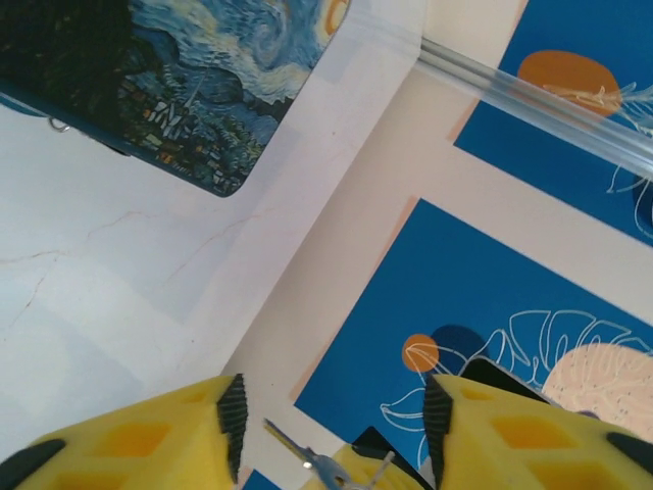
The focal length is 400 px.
### I'd like to know how much farther point 572,40 is than point 20,75 from where the camera is.
a: 22.6 centimeters
b: 45.5 centimeters
b

### What's the extra depth of point 548,113 beyond point 123,295?
a: 87.4 centimeters
b: 133.9 centimeters
c: 57.0 centimeters
d: 37.2 centimeters
d

### What's the depth to point 420,132?
a: 72.0 centimeters
b: 130.0 centimeters
a

### How much distance lies between point 123,295 and point 548,113, point to point?
a: 70.1 centimeters
b: 39.2 centimeters
c: 125.2 centimeters
a

